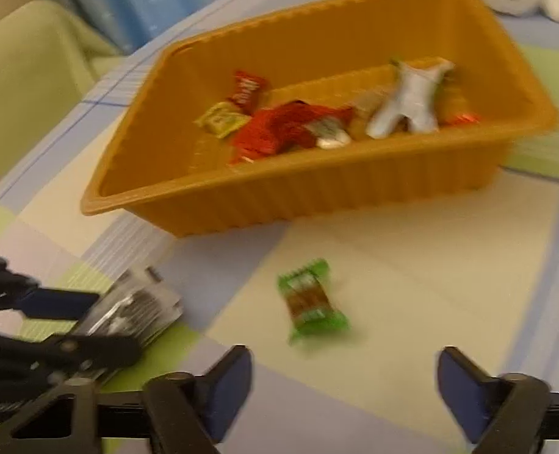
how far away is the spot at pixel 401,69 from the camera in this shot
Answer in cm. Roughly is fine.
It's about 31 centimeters away.
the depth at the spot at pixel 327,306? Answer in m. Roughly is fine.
The depth is 0.22 meters.
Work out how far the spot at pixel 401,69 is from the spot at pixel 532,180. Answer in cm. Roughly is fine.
12 centimeters or so.
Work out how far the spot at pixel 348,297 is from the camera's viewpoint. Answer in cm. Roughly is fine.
I'd estimate 23 centimeters.
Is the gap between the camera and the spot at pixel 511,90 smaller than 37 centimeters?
yes
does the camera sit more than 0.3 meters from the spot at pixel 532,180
no
